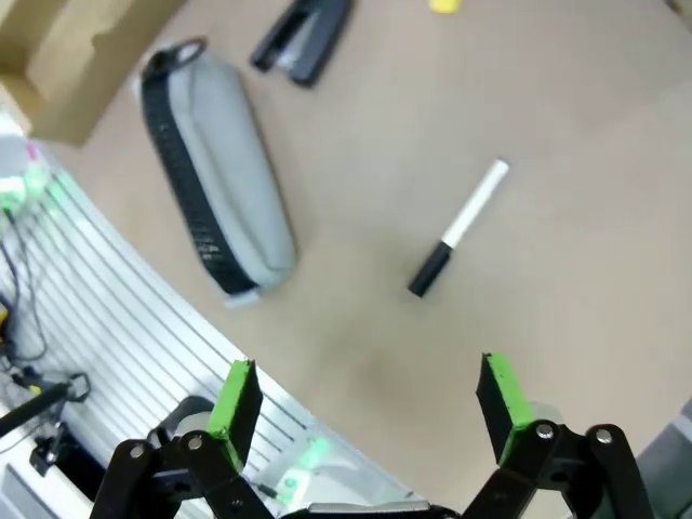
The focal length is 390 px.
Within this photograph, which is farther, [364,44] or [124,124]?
[124,124]

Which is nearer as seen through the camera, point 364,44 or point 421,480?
point 364,44

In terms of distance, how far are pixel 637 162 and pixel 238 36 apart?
398 millimetres

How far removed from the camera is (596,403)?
0.34 metres

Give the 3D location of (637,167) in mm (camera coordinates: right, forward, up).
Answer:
(278, 296, 96)

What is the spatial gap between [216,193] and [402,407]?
253mm

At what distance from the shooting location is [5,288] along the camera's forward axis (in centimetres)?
56.4

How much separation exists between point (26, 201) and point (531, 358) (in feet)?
2.53

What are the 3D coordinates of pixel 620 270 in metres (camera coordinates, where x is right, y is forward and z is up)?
(0.262, 0.314, -0.003)

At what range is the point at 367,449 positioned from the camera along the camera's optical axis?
371 mm

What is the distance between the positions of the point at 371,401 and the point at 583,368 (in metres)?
0.21

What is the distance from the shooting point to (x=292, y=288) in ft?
1.15

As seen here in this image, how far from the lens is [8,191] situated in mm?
483

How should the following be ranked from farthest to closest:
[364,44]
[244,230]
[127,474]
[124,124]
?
[124,124] → [364,44] → [244,230] → [127,474]

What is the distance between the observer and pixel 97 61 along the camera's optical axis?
0.28 meters

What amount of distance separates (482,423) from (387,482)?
0.24m

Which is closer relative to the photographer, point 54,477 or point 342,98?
point 342,98

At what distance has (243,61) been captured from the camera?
32.3 centimetres

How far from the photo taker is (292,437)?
53.2 cm

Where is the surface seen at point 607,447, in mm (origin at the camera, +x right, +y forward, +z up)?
(65, 76, -45)

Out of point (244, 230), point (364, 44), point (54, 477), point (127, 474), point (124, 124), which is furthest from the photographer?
point (54, 477)

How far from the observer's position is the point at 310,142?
0.33 metres

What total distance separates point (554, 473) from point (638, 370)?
358mm
